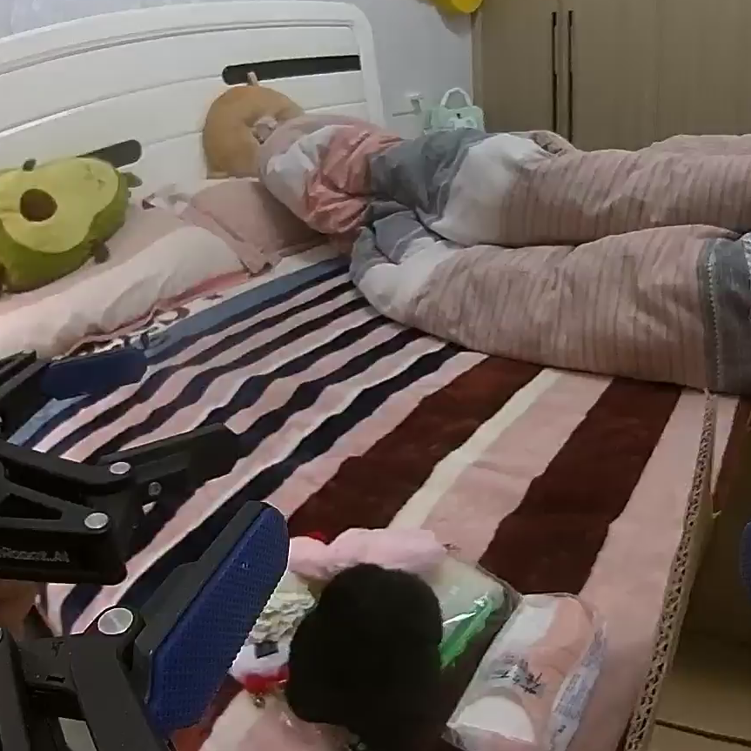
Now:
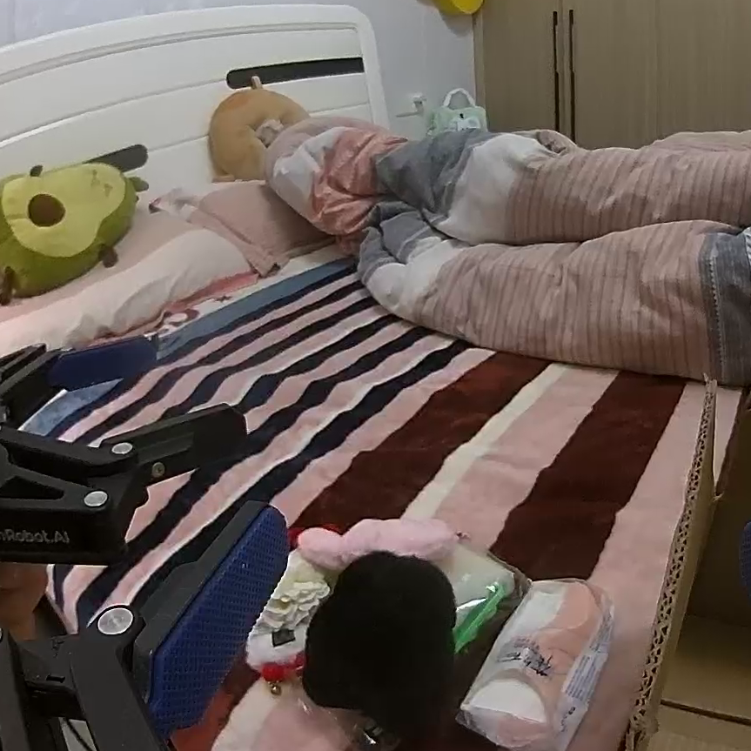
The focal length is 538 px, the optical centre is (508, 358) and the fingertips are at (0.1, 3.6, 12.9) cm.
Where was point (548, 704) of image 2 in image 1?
[537, 723]
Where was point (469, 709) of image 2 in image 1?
[455, 727]
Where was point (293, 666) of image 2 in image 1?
[276, 678]
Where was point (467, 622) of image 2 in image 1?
[454, 637]
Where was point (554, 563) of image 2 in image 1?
[546, 577]
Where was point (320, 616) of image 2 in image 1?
[304, 628]
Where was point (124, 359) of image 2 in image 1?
[115, 367]
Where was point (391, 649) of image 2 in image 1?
[376, 666]
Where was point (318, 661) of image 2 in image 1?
[301, 675]
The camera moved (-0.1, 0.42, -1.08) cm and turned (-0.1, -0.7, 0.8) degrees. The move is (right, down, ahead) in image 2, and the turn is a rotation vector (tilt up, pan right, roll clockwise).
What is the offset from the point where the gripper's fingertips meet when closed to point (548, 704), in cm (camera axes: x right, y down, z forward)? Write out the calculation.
Match in image 1: (537, 723)
Lens distortion: too large to triangulate
Estimated depth ≈ 23.8 cm
Right of the camera ≈ 2.1 cm
Down from the camera ≈ 18.0 cm
Offset = (right, down, depth) − fingertips = (2.1, 18.0, 23.8) − (0.1, 3.6, 12.9) = (2.0, 14.4, 10.9) cm
Between the fingers? no
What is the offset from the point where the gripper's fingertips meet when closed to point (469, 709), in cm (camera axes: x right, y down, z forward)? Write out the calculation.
Match in image 1: (455, 727)
Lens distortion: too large to triangulate
Estimated depth ≈ 23.3 cm
Right of the camera ≈ -2.0 cm
Down from the camera ≈ 18.0 cm
Offset = (right, down, depth) − fingertips = (-2.0, 18.0, 23.3) − (0.1, 3.6, 12.9) = (-2.1, 14.4, 10.4) cm
Between the fingers? no
